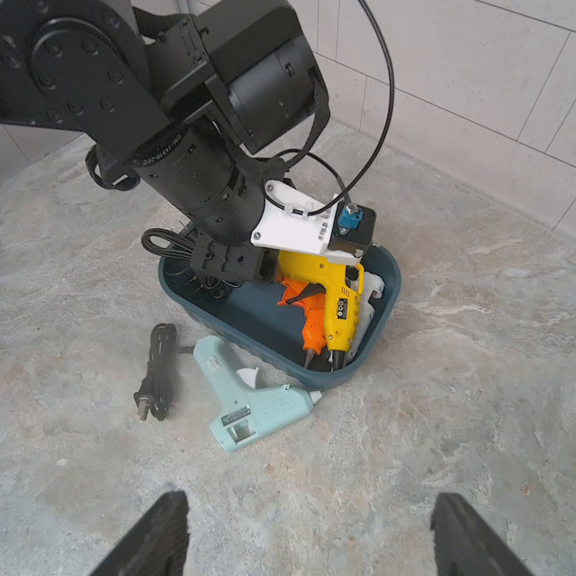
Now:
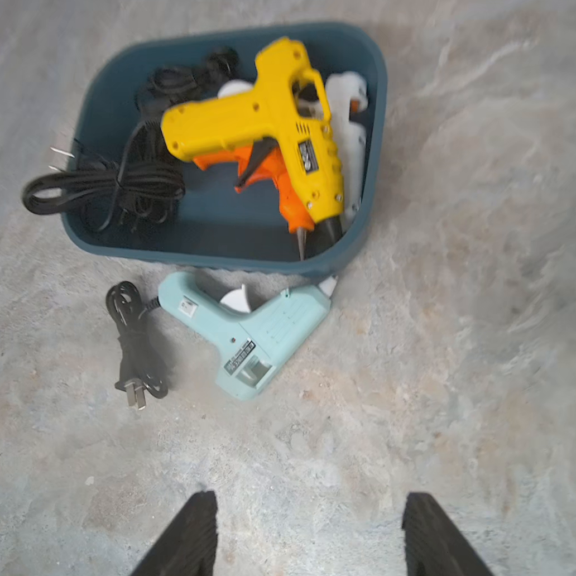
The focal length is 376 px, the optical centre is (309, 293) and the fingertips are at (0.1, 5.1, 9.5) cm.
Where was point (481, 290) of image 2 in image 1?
[413, 447]
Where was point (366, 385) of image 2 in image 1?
[314, 479]
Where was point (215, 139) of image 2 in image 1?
[288, 269]
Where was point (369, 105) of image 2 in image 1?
[383, 298]
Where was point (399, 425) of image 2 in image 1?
[328, 519]
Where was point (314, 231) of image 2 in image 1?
[319, 355]
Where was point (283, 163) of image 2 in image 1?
[321, 304]
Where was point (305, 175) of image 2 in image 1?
[336, 318]
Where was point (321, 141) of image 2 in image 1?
[353, 304]
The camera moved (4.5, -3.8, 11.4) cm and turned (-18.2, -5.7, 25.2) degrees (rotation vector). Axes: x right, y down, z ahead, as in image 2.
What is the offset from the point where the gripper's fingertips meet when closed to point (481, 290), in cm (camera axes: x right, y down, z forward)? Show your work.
In image 1: (413, 447)
Lens distortion: small, but non-square pixels can throw off triangulation
Depth ≈ 26.1 cm
Right of the camera = (x - centre x) · depth / focal length = (481 - 309) · 26.1 / 376 = 11.9 cm
Down from the camera = (y - centre y) · depth / focal length = (290 - 293) · 26.1 / 376 = -0.2 cm
From the fingertips = (right, down, depth) - fingertips = (11.9, -0.2, 26.1) - (0.1, 5.1, 9.5) = (11.8, -5.3, 16.6) cm
Between the fingers? no
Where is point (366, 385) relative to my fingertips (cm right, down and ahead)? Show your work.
In image 1: (314, 479)
Lens distortion: small, but non-square pixels can throw off triangulation
Depth ≈ 27.3 cm
Right of the camera ≈ 4.2 cm
Down from the camera ≈ 6.2 cm
From the fingertips = (right, down, depth) - fingertips = (4.2, 6.2, 27.3) - (0.1, 5.1, 9.5) = (4.1, 1.1, 17.8) cm
Between the fingers? no
